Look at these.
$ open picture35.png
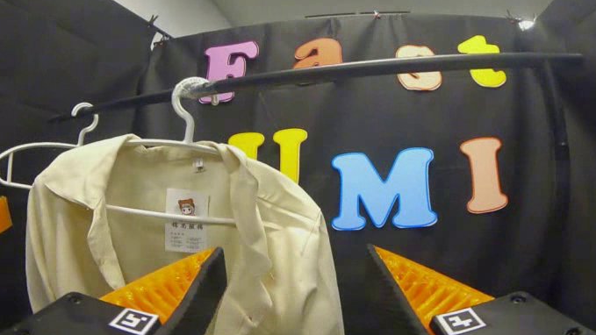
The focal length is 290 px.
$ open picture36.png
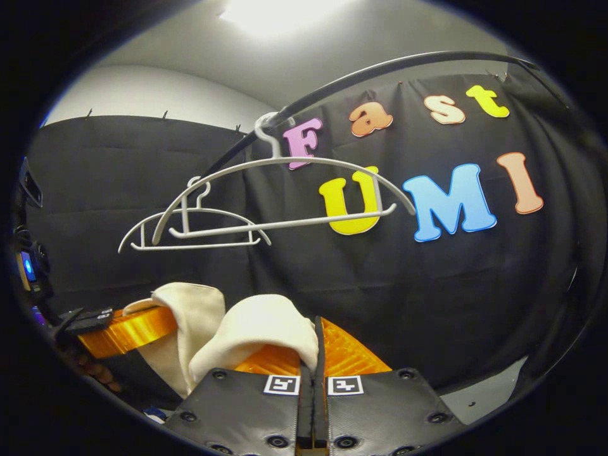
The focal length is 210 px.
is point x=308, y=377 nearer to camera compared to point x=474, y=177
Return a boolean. true
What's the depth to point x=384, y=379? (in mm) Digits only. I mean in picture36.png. 61
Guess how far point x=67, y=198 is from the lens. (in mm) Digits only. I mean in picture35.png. 215
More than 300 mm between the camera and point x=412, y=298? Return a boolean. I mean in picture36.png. true
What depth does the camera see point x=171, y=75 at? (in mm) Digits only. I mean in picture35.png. 1139
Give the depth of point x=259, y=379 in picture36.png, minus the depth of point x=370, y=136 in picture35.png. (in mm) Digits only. -836
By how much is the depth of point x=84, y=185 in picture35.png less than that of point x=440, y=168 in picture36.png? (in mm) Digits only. 411
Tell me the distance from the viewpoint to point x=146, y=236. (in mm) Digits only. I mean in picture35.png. 291
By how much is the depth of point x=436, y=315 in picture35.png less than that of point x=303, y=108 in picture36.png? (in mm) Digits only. 144
